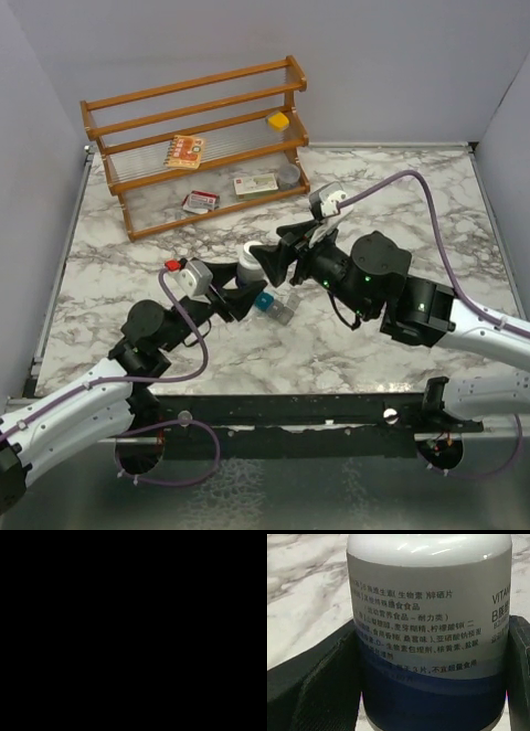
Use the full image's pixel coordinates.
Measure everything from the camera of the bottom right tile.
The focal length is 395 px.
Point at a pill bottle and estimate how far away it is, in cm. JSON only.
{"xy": [429, 603], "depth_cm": 10.2}
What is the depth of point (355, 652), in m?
0.125
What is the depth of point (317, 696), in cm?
9.1
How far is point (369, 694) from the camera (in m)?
0.123
